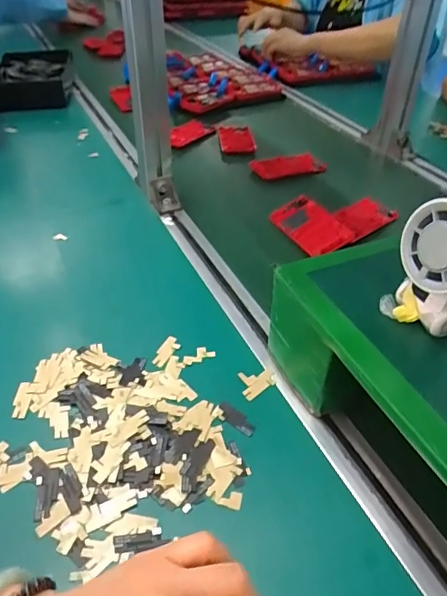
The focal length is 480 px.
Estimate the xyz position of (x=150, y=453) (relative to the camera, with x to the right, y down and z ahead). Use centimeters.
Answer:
(-6.0, 12.7, 39.0)

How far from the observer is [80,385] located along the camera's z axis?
0.441 m

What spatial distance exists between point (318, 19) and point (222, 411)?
4.251ft

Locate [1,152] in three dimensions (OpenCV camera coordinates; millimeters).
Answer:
(-413, -271, 885)

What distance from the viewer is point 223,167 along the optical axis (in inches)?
31.11

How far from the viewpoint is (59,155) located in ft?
2.947

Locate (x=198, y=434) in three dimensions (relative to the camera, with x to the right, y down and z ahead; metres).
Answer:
(-0.021, 0.116, 0.404)

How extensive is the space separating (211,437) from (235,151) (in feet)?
1.850

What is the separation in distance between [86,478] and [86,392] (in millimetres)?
83

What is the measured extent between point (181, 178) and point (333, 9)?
0.870m

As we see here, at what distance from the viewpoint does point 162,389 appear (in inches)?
17.33

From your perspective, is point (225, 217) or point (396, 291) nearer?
point (396, 291)

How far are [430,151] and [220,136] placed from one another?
0.398m

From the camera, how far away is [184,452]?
1.282ft

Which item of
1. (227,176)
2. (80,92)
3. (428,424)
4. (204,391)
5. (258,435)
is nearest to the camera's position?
(428,424)

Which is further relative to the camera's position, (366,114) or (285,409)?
(366,114)

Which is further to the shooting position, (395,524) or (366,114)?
(366,114)

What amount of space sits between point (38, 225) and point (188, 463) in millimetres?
715

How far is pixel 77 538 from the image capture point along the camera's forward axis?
1.120ft

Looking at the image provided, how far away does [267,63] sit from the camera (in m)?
1.139

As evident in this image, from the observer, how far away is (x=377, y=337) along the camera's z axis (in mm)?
362

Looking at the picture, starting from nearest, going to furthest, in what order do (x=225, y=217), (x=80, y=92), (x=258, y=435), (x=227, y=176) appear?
1. (x=258, y=435)
2. (x=225, y=217)
3. (x=227, y=176)
4. (x=80, y=92)

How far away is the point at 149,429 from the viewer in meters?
0.404
